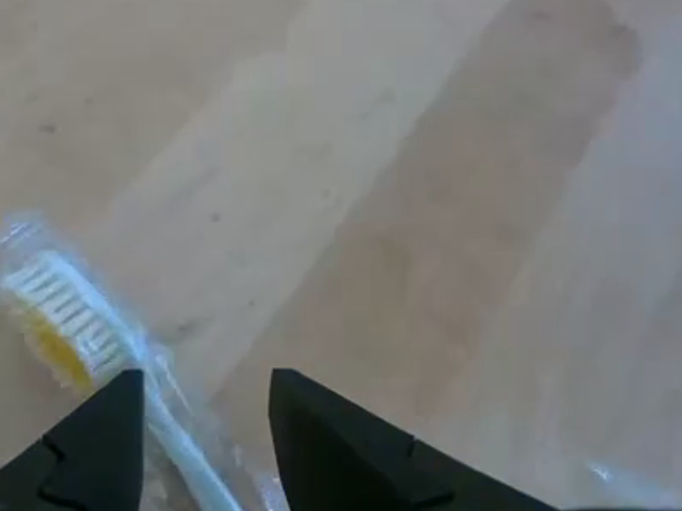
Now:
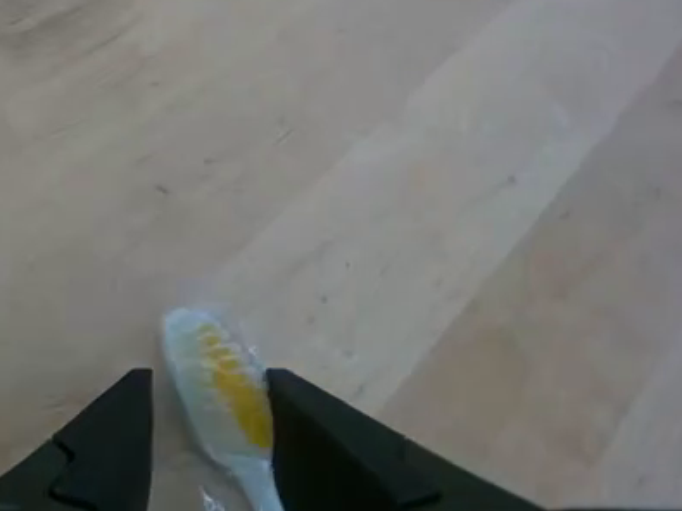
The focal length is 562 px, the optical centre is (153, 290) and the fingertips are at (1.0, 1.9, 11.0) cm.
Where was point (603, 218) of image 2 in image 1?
[470, 130]
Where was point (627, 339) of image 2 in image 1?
[499, 237]
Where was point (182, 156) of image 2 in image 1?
[62, 97]
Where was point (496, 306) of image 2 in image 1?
[376, 215]
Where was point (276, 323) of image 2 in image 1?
[168, 243]
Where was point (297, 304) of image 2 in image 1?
[188, 225]
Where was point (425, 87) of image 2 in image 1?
[292, 22]
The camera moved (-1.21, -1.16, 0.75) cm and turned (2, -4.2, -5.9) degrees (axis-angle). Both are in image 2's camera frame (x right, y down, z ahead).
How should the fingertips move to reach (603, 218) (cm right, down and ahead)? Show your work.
In image 1: (470, 130)
Lens distortion: small
Without the rotation = (470, 130) rotated by (-2, 4.2, 5.9) degrees = (538, 181)
Parallax in x = 538 - 603 = -65 px
Pixels from centre = 538 - 153 = 385 px
Depth = (focal length · move right - pixels from centre · move ahead) / parallax = (562 · (-1.21) - 385 · 0.75) / (-65) = (-680.02 - 288.75) / (-65) = -968.77 / (-65) = 14.9 cm
Right of the camera ≈ 12.1 cm
Down from the camera ≈ -2.0 cm
Offset = (right, down, depth) - fingertips = (12.1, -2.0, 14.9) - (1.0, 1.9, 11.0) = (11.1, -3.9, 3.9) cm
Between the fingers? no
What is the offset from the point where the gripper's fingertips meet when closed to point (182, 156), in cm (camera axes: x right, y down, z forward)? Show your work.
In image 1: (62, 97)
Lens distortion: small
Without the rotation = (62, 97) rotated by (-2, 4.2, 5.9) degrees = (123, 114)
Parallax in x = 123 - 182 = -59 px
Pixels from centre = 123 - 153 = -30 px
Depth = (focal length · move right - pixels from centre · move ahead) / parallax = (562 · (-1.21) - (-30) · 0.75) / (-59) = (-680.02 - (-22.5)) / (-59) = -657.52 / (-59) = 11.1 cm
Right of the camera = (x - centre x) · depth / focal length = (182 - 153) · 11.1 / 562 = 0.6 cm
Down from the camera = (y - centre y) · depth / focal length = (156 - 290) · 11.1 / 562 = -2.6 cm
Offset = (right, down, depth) - fingertips = (0.6, -2.6, 11.1) - (1.0, 1.9, 11.0) = (-0.4, -4.5, 0.1) cm
Between the fingers? no
